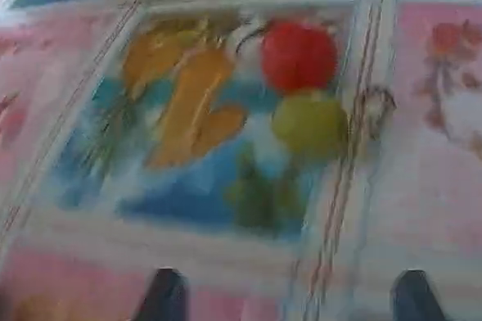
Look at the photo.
> If the photo is cropped starting at the upper edge, would the green fruit at 309,122 be removed before the red fruit at 299,54?
No
> When a scanner sweeps this picture from top to bottom, does it reach the green fruit at 309,122 later than the red fruit at 299,54?
Yes
